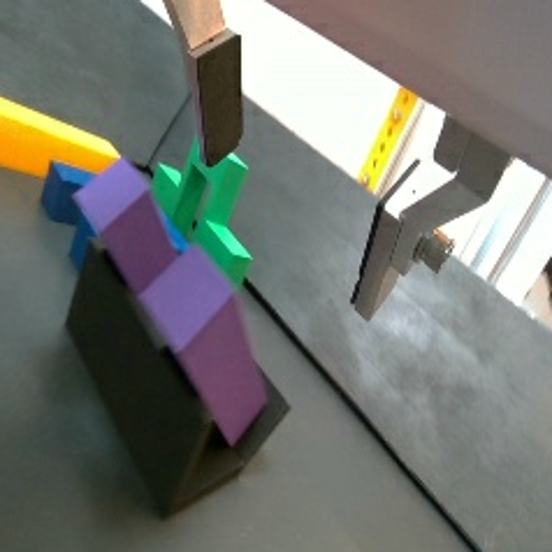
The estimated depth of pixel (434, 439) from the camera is 34.3 centimeters.
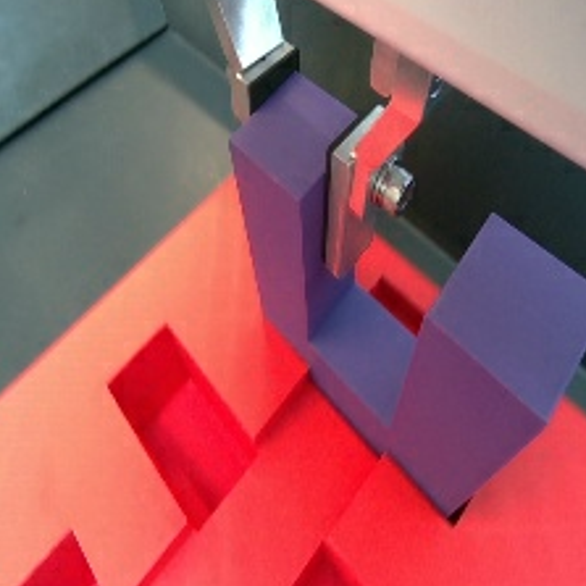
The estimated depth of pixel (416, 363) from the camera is 11.4 centimeters.
